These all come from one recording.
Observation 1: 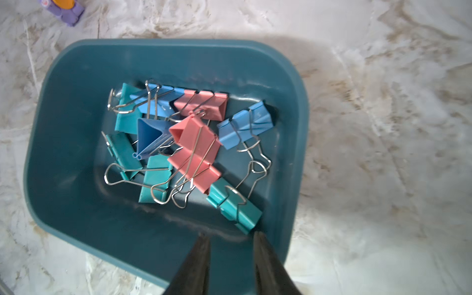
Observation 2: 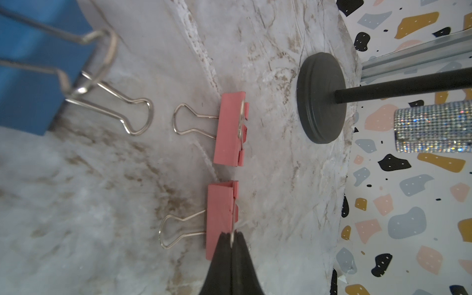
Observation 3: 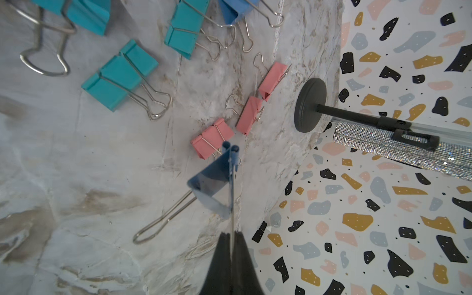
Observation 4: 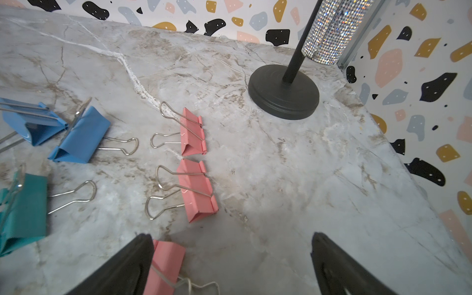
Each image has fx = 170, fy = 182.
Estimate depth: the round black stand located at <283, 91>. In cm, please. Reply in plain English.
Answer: 24.2 cm, roughly.
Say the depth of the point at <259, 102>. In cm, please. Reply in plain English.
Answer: It's roughly 24.1 cm from the lens.
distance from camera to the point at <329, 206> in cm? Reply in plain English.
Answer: Roughly 17.5 cm from the viewpoint.
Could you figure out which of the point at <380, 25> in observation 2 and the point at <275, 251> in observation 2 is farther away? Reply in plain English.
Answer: That's the point at <380, 25> in observation 2.
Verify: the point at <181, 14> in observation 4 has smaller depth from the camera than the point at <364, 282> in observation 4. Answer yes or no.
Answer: No.
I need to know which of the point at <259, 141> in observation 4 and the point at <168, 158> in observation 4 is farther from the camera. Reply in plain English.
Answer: The point at <259, 141> in observation 4 is the more distant one.
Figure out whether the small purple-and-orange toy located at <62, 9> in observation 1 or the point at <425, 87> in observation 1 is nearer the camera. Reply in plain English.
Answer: That would be the point at <425, 87> in observation 1.
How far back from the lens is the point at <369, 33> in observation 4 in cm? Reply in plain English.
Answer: 36.4 cm or so.
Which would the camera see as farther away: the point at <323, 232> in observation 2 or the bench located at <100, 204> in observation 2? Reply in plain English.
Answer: The point at <323, 232> in observation 2.
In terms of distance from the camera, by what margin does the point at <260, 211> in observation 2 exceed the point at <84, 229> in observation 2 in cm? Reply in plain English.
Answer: By about 8.2 cm.
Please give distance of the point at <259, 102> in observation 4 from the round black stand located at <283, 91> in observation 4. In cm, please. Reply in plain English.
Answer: I'd say 3.8 cm.
